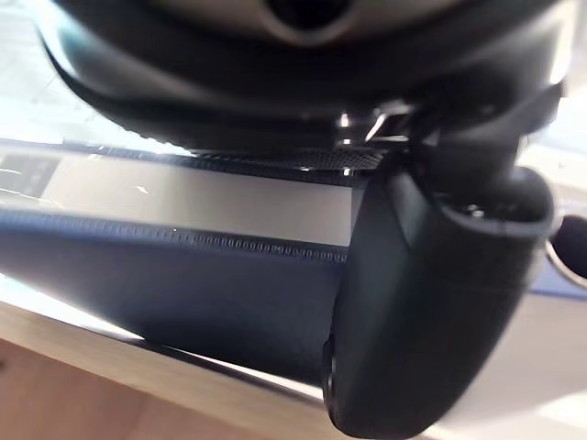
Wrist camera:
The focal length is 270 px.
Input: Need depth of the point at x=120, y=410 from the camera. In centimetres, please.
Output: 14.6
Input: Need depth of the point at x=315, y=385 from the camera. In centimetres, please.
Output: 10.6
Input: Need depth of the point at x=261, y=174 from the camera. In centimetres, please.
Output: 8.6
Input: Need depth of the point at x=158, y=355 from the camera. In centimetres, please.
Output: 13.3
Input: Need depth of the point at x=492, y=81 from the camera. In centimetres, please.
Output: 4.2
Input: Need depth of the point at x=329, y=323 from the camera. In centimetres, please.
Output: 8.4
